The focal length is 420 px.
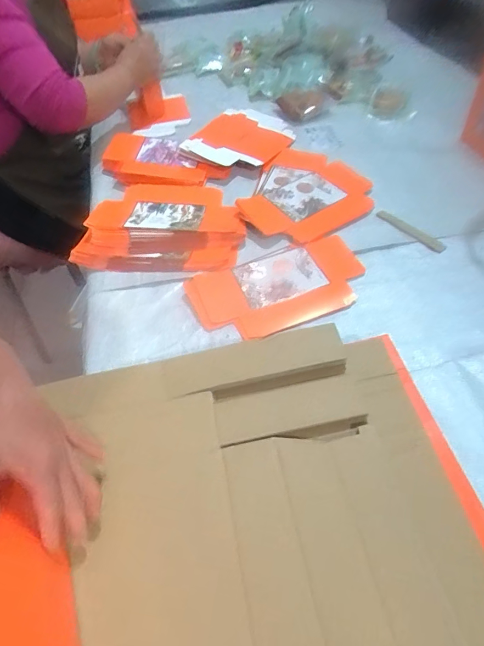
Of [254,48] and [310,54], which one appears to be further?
[254,48]

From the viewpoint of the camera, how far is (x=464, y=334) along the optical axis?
0.56m

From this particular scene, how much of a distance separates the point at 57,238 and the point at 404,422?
0.90 m

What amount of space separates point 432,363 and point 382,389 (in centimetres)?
12.5

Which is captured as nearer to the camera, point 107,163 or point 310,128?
point 107,163

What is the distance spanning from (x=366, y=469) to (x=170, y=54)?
135.1 centimetres

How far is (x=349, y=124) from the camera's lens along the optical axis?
38.64 inches

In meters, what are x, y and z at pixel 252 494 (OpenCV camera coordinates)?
(0.010, 0.161, 0.391)

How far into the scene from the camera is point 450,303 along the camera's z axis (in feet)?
1.95

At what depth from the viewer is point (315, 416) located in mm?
427

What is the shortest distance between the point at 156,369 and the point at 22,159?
73.3 centimetres

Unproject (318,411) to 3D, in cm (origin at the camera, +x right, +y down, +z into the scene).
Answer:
(7.8, 9.1, 43.1)

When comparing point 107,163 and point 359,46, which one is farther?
point 359,46

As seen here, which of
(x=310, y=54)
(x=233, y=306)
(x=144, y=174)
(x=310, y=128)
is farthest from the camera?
(x=310, y=54)

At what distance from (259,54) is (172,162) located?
0.66m

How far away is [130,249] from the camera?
26.99 inches

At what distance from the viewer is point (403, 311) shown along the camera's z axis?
0.59m

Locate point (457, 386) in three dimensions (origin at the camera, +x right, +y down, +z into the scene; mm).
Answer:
(259, 76, 502)

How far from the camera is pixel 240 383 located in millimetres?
461

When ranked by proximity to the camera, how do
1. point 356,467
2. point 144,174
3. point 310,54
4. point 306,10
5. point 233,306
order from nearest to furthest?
point 356,467 < point 233,306 < point 144,174 < point 310,54 < point 306,10

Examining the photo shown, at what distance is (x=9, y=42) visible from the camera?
2.324 ft

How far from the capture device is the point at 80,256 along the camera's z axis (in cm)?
67.8

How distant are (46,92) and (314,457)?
0.75m
